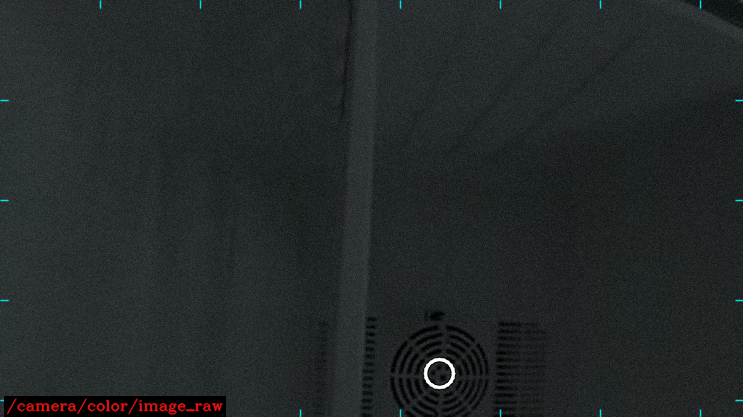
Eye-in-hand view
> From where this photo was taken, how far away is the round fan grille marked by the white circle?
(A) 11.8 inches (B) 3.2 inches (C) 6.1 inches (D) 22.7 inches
A
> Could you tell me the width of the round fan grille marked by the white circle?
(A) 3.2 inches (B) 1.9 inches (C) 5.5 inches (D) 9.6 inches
A
